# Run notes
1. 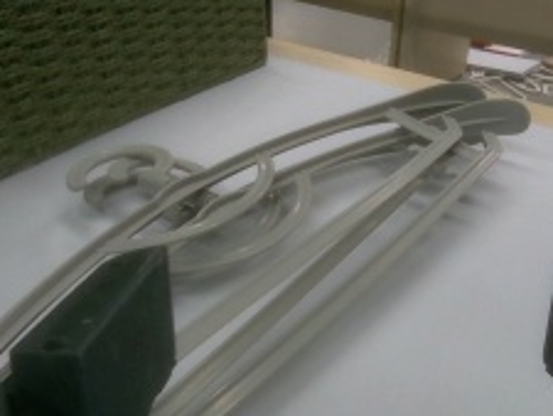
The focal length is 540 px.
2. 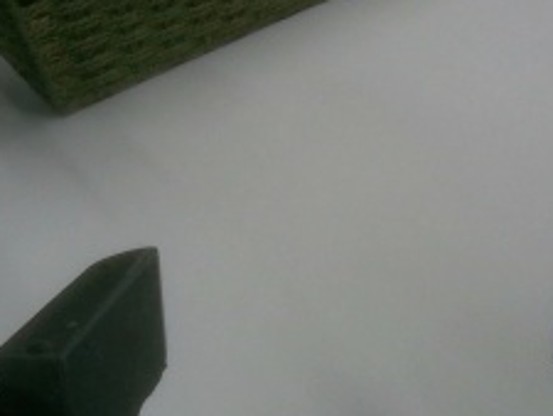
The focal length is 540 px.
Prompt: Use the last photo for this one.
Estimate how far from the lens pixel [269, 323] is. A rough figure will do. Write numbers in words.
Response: Two hundred nineteen millimetres

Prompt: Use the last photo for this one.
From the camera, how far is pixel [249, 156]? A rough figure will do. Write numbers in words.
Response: Three hundred four millimetres

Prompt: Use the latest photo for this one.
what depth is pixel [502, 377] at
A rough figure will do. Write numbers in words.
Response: One hundred eighty-seven millimetres

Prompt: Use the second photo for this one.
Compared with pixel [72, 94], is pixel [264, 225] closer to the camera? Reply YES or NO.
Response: YES

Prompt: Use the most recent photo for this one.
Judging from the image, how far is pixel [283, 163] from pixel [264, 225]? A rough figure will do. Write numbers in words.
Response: Forty-eight millimetres

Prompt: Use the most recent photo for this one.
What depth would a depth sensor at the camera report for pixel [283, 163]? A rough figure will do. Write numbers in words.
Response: Two hundred ninety-five millimetres

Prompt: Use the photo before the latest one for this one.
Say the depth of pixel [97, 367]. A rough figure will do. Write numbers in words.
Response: Seventy-one millimetres

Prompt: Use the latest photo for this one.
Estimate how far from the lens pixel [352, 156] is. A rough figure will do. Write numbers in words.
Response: Two hundred ninety-three millimetres

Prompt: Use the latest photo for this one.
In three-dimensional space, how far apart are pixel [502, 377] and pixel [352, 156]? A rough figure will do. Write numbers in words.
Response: One hundred forty-five millimetres

